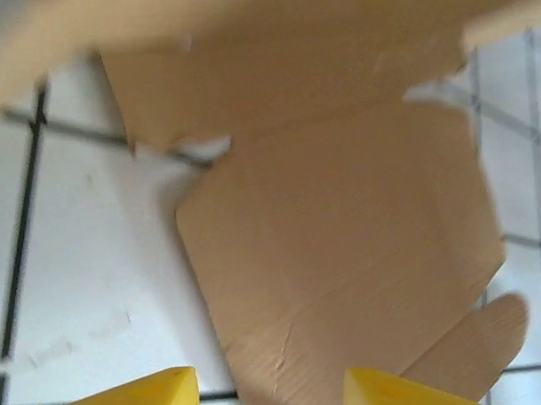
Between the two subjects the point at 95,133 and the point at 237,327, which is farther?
the point at 237,327

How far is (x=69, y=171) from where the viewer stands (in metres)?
0.168

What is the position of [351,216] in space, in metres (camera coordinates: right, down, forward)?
(0.045, 0.008, 0.255)

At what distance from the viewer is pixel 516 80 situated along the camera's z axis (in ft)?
1.336

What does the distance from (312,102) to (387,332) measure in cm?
13.6

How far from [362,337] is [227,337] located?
0.086 meters

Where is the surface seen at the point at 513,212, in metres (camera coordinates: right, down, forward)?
(0.196, 0.009, 0.370)

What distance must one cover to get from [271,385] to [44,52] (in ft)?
0.546

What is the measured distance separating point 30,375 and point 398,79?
26.2 centimetres

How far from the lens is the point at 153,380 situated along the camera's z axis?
0.082m

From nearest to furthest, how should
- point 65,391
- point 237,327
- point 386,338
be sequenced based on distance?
point 65,391, point 237,327, point 386,338

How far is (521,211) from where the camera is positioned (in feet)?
1.243

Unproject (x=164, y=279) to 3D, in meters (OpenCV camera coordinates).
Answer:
(-0.043, 0.031, 0.184)

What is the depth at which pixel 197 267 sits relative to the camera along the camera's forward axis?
19.3 centimetres

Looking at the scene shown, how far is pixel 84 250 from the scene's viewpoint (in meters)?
0.167

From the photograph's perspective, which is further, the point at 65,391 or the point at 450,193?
the point at 450,193

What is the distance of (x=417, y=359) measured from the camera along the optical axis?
0.270 meters

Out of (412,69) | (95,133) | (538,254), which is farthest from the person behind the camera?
(538,254)

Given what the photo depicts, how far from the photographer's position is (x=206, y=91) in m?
0.210

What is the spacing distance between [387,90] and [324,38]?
5.7 cm

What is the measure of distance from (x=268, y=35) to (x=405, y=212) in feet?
0.437

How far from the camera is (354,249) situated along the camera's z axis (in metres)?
0.252

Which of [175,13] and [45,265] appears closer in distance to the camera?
[45,265]
